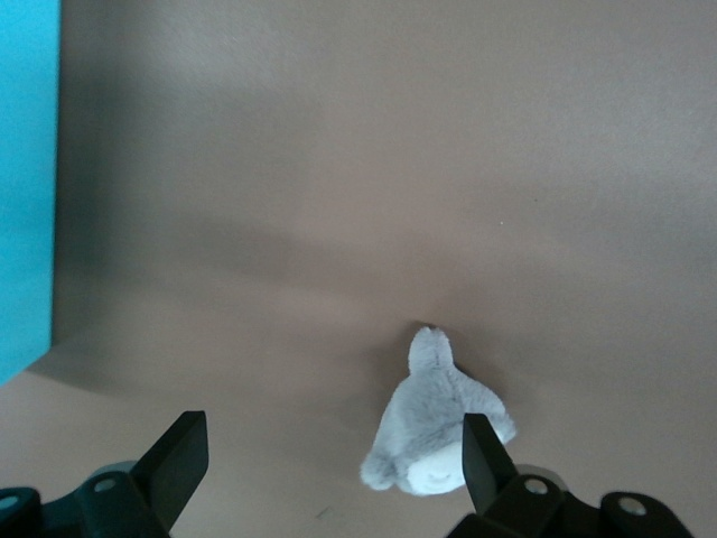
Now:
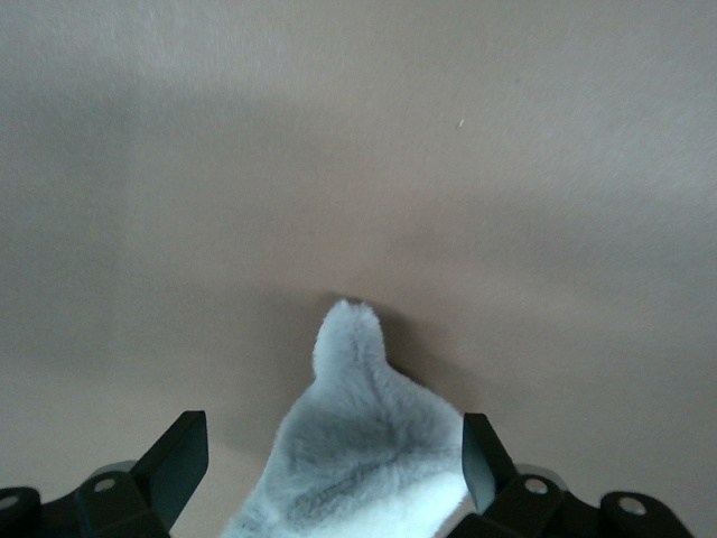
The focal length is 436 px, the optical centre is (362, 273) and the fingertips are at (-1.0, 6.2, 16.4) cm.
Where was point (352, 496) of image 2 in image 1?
[443, 439]
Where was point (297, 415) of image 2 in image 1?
[401, 397]
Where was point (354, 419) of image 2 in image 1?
[441, 399]
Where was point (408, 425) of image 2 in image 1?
[470, 402]
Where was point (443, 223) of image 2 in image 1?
[487, 280]
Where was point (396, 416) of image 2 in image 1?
[463, 397]
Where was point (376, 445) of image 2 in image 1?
[454, 413]
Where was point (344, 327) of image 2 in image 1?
[429, 345]
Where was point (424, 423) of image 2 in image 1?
[479, 402]
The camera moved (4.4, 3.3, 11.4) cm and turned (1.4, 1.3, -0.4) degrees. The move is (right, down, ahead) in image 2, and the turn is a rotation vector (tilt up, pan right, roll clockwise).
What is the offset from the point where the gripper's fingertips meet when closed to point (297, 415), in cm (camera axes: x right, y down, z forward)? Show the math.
Match in image 1: (401, 397)
Lens distortion: small
Without the rotation = (401, 397) rotated by (-1.4, -1.3, 0.4) degrees = (390, 409)
Disparity in x = 390 - 297 = 93 px
Pixels from centre = 390 - 362 = 28 px
Depth = (focal length * move right - pixels from centre * move ahead) / disparity = (436 * 4.4 - 28 * 11.4) / 93 = (1918.4 - 319.2) / 93 = 1599.2 / 93 = 17.2 cm
Right of the camera = (x - centre x) * depth / focal length = (297 - 362) * 17.2 / 436 = -2.6 cm
Down from the camera = (y - centre y) * depth / focal length = (415 - 273) * 17.2 / 436 = 5.6 cm
Offset = (right, down, depth) - fingertips = (-2.6, 5.6, 17.2) - (-1.0, 6.2, 16.4) = (-1.6, -0.6, 0.8) cm
Is that point where the fingertips would close? maybe
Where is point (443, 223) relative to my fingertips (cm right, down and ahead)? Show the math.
Match in image 1: (487, 280)
Lens distortion: small
Without the rotation = (487, 280) rotated by (-1.4, -1.3, 0.4) degrees = (476, 291)
Disparity in y = 291 - 223 = 68 px
Pixels from centre = 291 - 273 = 18 px
Depth = (focal length * move down - pixels from centre * move ahead) / disparity = (436 * 3.3 - 18 * 11.4) / 68 = (1438.8 - 205.2) / 68 = 1233.6 / 68 = 18.1 cm
Right of the camera = (x - centre x) * depth / focal length = (443 - 362) * 18.1 / 436 = 3.4 cm
Down from the camera = (y - centre y) * depth / focal length = (223 - 273) * 18.1 / 436 = -2.1 cm
Offset = (right, down, depth) - fingertips = (3.4, -2.1, 18.1) - (-1.0, 6.2, 16.4) = (4.4, -8.3, 1.7) cm
Is that point where the fingertips would close? no
